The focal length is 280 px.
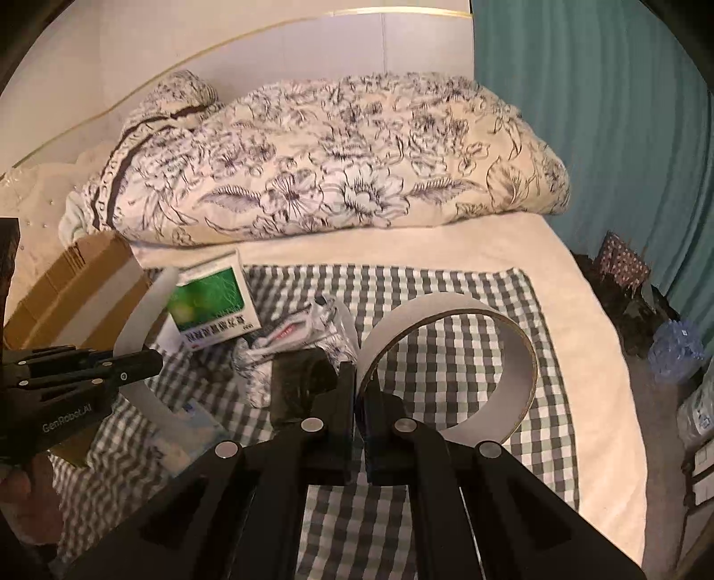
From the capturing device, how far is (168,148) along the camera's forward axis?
1.380 feet

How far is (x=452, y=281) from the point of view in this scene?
0.325m

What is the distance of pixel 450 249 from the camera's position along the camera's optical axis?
38.2cm

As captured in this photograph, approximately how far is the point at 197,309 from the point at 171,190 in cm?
33.6

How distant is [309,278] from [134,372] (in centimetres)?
25.4

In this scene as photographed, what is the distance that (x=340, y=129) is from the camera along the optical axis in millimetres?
453

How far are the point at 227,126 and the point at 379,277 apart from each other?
467 millimetres

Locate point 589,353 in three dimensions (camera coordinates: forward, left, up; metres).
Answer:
(0.222, -0.260, -0.059)

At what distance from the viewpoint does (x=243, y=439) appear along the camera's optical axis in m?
0.215

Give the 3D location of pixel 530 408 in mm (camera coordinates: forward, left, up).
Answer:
(193, -152, -95)

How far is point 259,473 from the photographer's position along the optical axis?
0.065m

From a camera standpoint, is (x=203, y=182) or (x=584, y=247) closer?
(x=203, y=182)

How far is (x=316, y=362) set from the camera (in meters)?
0.221

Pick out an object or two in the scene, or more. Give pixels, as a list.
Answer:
- grey tape ring [451, 370]

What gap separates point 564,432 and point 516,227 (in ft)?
1.189

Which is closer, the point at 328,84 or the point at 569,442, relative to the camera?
the point at 569,442

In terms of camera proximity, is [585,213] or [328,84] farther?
[585,213]

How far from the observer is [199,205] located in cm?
40.9
